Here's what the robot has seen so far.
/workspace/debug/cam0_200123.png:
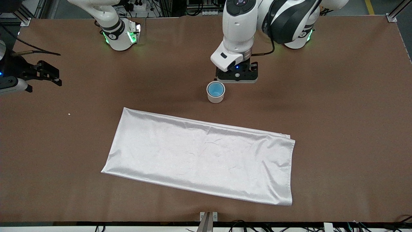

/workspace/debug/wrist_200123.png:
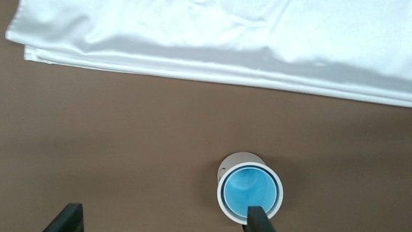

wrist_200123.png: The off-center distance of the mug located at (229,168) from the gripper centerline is 77 mm to the right.
